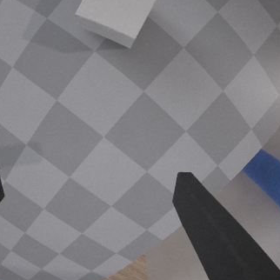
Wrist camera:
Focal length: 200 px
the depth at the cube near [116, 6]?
About 108 mm.

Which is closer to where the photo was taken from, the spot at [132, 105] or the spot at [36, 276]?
The spot at [132, 105] is closer.

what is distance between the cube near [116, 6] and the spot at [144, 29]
About 47 mm apart.

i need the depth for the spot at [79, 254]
The spot at [79, 254] sits about 215 mm away.

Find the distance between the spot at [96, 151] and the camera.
It's about 177 mm away.

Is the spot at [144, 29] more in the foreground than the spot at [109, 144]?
yes

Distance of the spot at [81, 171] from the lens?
Looks like 182 mm.

